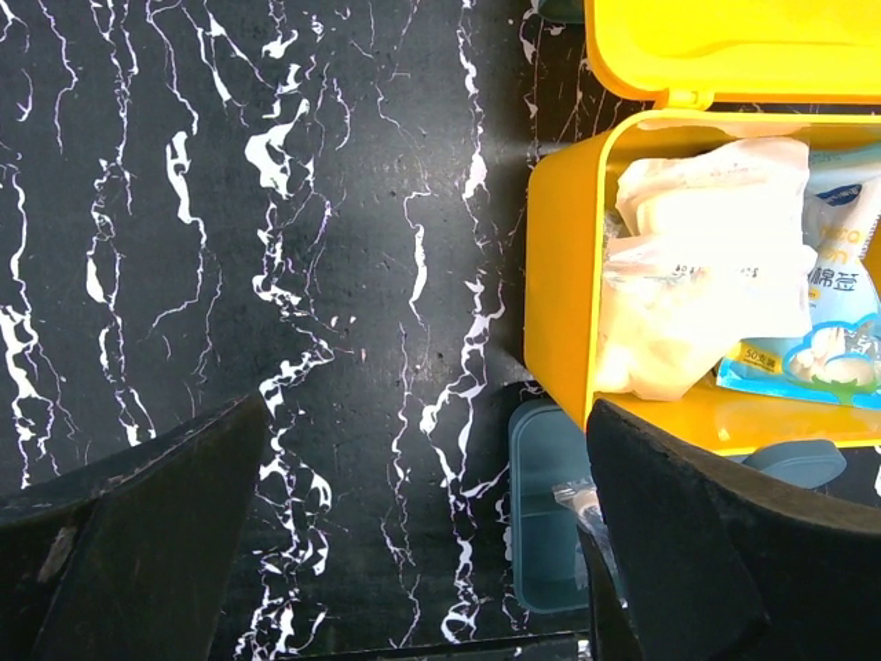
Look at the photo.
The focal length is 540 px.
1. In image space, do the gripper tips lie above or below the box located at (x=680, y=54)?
Below.
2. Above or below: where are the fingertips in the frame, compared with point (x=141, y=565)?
Above.
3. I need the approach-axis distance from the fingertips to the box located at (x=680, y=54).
17.2 centimetres.
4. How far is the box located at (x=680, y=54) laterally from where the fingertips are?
Right 11.4 centimetres.
